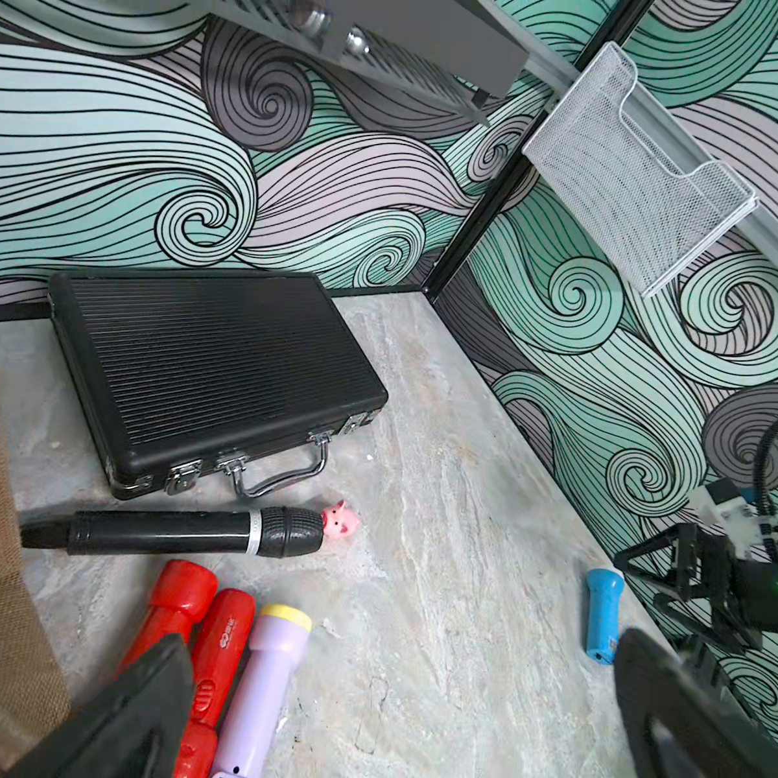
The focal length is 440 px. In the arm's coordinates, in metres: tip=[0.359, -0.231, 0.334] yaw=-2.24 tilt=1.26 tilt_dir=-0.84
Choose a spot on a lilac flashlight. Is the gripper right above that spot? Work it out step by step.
Lilac flashlight: pixel (281, 627)
Where the gripper would land: (178, 771)
Error right in the picture ≈ 0.046 m
Error up in the picture ≈ 0.085 m
Picture right, in the arm's axes = (cos(yaw), sin(yaw)) = (cos(-2.24), sin(-2.24)) = (-0.620, -0.784)
Picture up, in the arm's axes = (-sin(yaw), cos(yaw)) = (0.784, -0.620)
Move = error right × picture right + error up × picture up = 0.046 × (-0.620, -0.784) + 0.085 × (0.784, -0.620) = (0.038, -0.089) m
Target = tip + move = (0.359, -0.231) + (0.038, -0.089) = (0.397, -0.320) m
Distance to move = √(0.038² + (-0.089)²) = 0.097 m
Lined up (within 0.02 m)? 0.097 ≥ 0.02, so no
